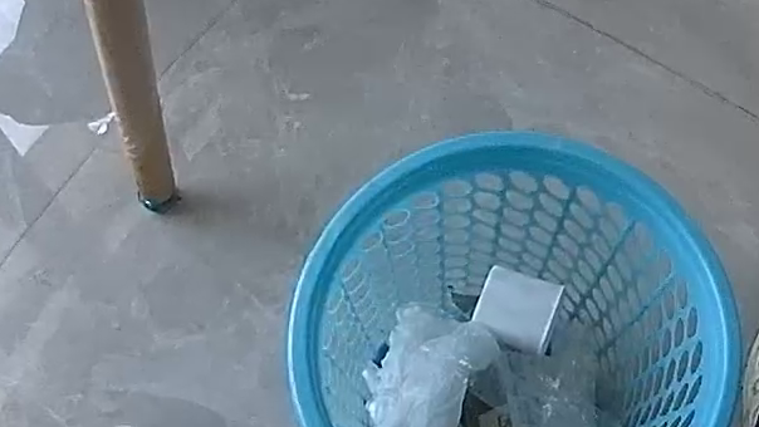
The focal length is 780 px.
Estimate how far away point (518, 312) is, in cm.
57.9
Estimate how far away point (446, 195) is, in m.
0.514
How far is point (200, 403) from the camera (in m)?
0.645
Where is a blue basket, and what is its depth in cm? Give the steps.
Position in the image: (338, 278)
Edge pixels: (285, 352), (740, 352)
Size in pixels = 740 − 285 = 455 px
Physical size ≈ 26.6 cm
Depth = focal length × physical size / size in pixels = 780 × 26.6 / 455 = 45.6 cm
